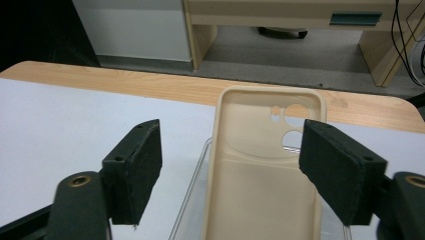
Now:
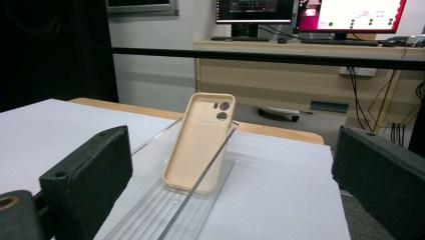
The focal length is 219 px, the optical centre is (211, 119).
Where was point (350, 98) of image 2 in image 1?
[384, 5]
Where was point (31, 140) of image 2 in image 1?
out of view
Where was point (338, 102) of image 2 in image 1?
[367, 12]
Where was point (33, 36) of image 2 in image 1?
out of view
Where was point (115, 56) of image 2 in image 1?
out of view
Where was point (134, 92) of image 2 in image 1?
[106, 24]
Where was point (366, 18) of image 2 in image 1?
out of view
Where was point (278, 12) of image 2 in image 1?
out of view
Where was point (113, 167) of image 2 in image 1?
on the gripper
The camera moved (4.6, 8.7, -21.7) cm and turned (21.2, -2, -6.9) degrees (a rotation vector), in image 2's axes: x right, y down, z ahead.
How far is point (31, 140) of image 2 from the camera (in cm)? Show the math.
Match in image 1: out of view, so can't triangulate
Estimated depth ≈ 44.1 cm
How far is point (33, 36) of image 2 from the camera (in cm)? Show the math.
Match in image 1: out of view, so can't triangulate
Estimated depth ≈ 132.0 cm
